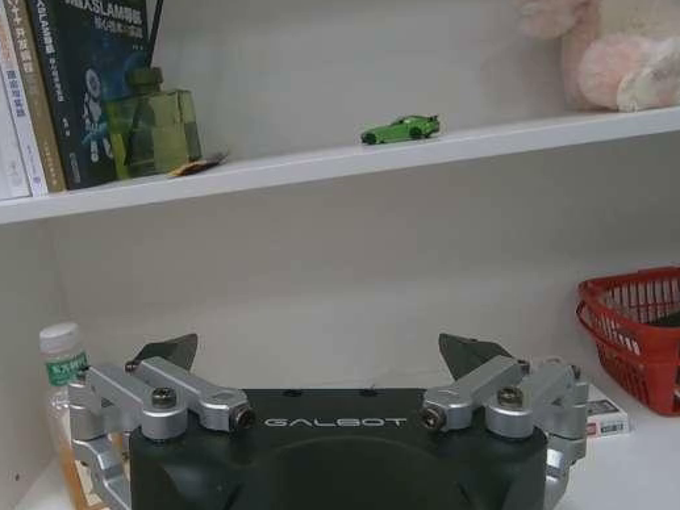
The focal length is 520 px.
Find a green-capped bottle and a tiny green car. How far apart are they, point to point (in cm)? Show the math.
Green-capped bottle: pixel (66, 363), depth ≈ 54.2 cm
Tiny green car: pixel (400, 130), depth ≈ 52.6 cm
Offset across the image ≈ 42.4 cm
Depth offset = 54.2 − 52.6 = 1.6 cm
Total distance = √(offset across the image² + depth offset²) = √(42.4² + 1.6²) = 42.4 cm
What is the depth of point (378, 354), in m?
0.748
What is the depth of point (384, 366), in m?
0.751
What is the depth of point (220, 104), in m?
0.689
